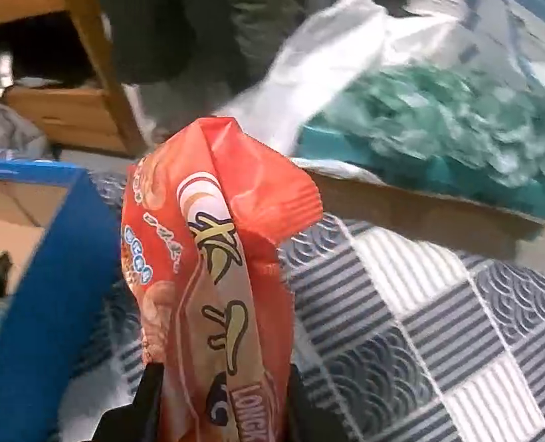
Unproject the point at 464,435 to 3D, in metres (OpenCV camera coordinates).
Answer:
(0.154, 0.157, 0.259)

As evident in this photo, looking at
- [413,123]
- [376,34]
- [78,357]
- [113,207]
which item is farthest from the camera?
[376,34]

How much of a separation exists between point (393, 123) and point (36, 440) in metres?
0.41

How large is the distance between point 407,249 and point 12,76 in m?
0.99

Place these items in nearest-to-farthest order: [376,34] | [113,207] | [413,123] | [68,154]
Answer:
1. [413,123]
2. [113,207]
3. [376,34]
4. [68,154]

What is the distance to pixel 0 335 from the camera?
210 millimetres

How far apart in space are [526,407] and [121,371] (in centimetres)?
33.4

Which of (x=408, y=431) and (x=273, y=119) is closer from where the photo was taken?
(x=408, y=431)

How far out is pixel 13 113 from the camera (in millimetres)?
866

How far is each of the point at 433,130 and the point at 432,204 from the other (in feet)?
0.47

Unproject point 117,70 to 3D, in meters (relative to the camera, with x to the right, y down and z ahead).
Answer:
(-0.225, -0.234, 0.558)

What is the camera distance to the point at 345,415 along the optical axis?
277 millimetres

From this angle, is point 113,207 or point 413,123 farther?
point 113,207

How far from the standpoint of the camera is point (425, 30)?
0.48m

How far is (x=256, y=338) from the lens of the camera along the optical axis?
3.55 inches

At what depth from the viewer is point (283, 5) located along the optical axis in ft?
1.41

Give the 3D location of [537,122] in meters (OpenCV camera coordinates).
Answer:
(0.264, -0.105, 0.338)

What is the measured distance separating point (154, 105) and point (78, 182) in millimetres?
492

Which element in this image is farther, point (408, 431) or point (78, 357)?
point (78, 357)

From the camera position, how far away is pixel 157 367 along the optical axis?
0.10 metres

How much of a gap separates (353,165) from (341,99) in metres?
0.07

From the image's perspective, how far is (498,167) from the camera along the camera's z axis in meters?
0.36

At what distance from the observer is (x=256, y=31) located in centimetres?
45.3
